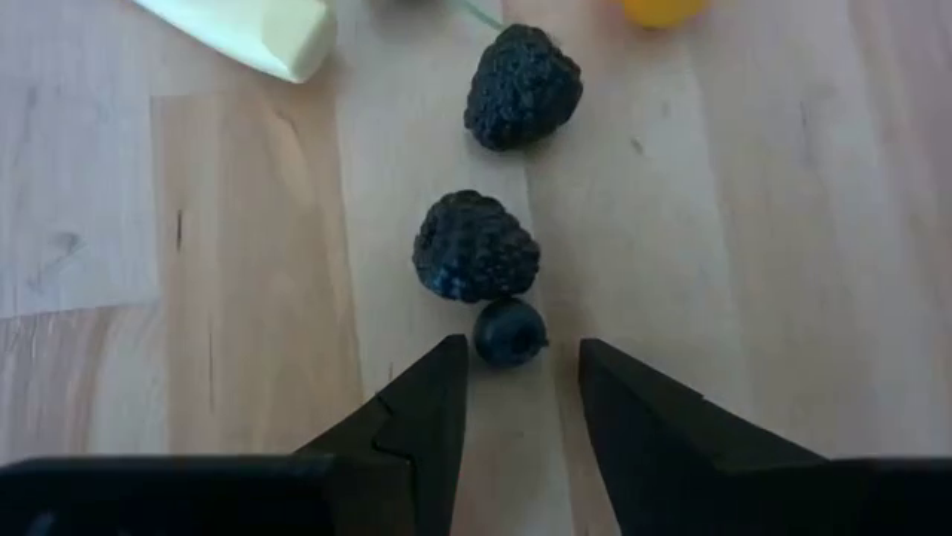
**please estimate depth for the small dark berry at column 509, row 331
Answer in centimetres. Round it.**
10 cm from the camera.

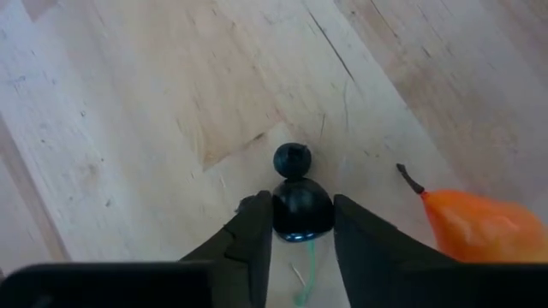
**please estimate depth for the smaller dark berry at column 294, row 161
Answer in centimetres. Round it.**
11 cm from the camera.

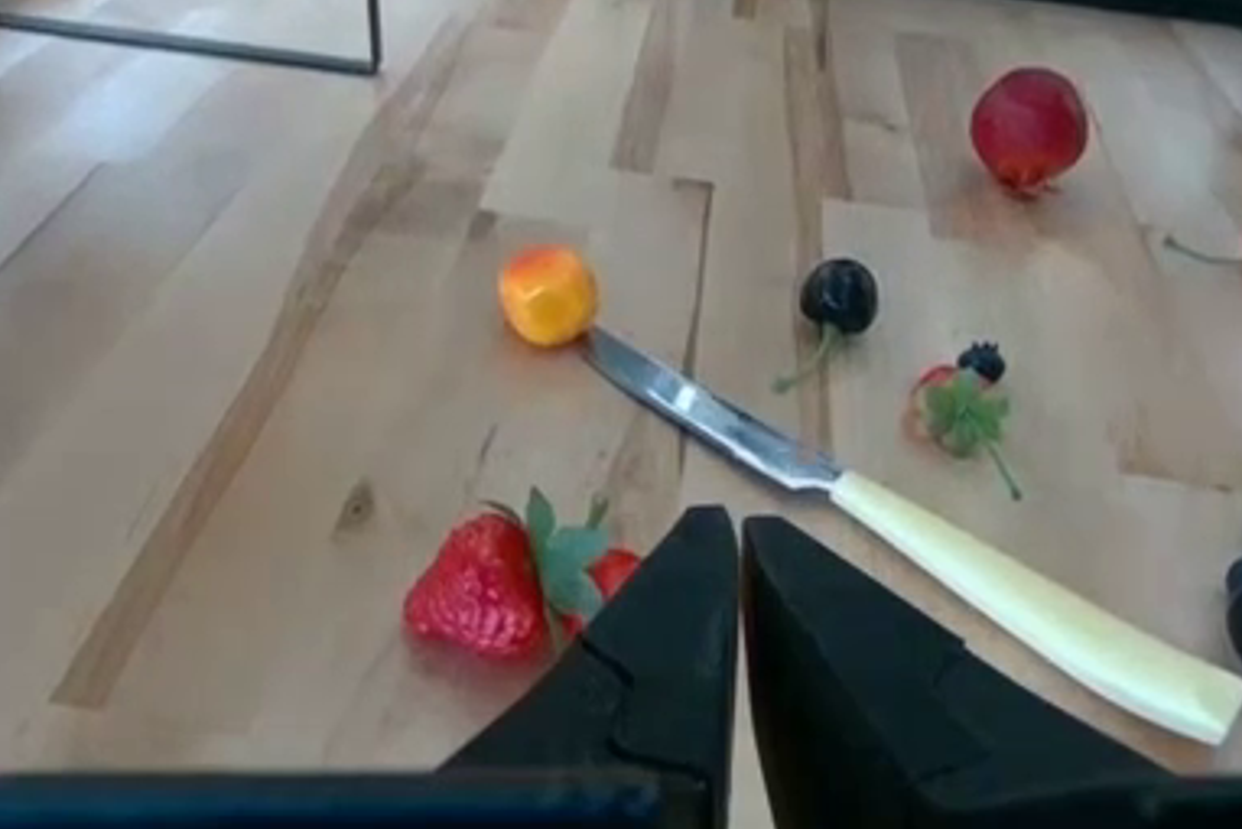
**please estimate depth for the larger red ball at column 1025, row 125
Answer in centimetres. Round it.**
43 cm from the camera.

